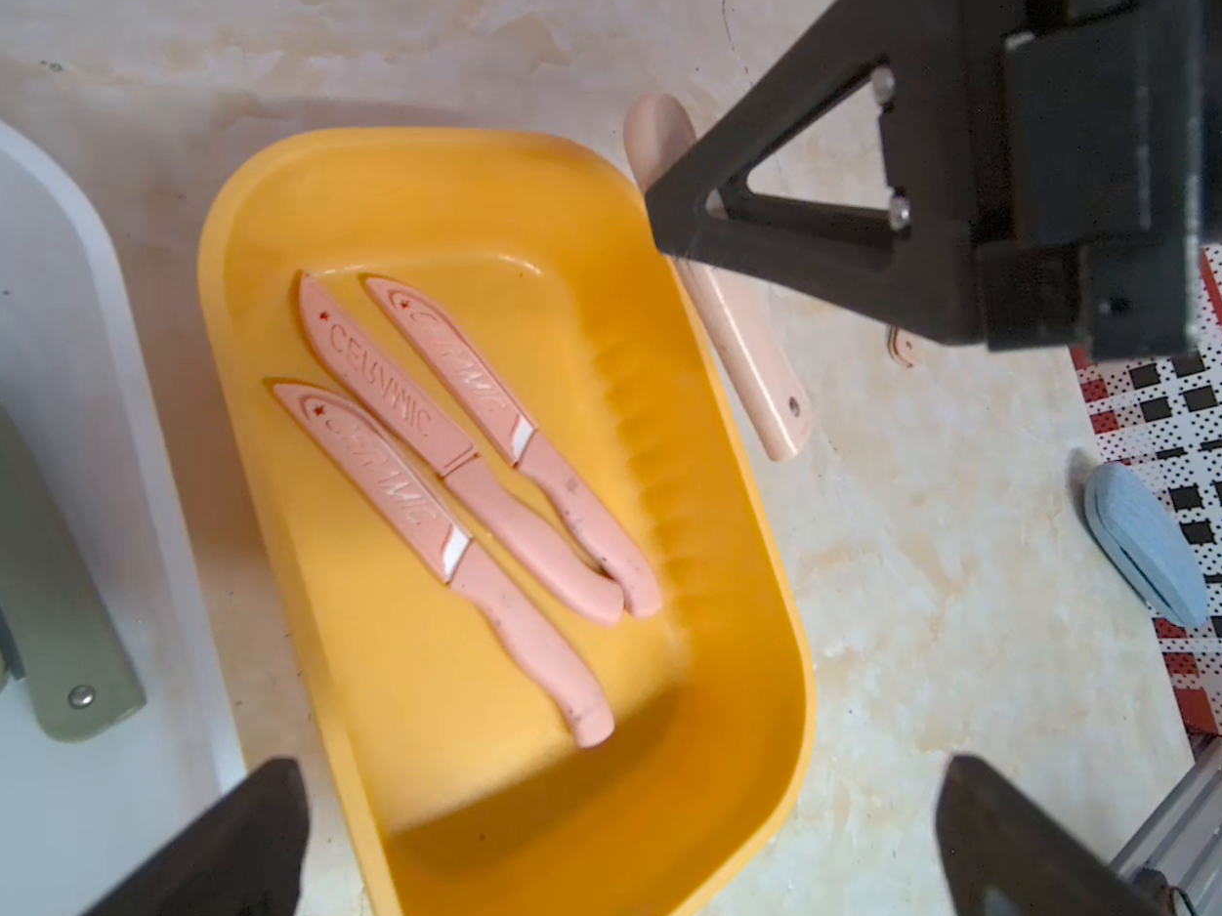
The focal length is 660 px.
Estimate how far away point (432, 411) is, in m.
0.255
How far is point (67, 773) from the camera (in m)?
0.178
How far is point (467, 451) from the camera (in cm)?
25.9
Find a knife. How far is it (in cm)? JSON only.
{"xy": [364, 453], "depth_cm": 23.9}
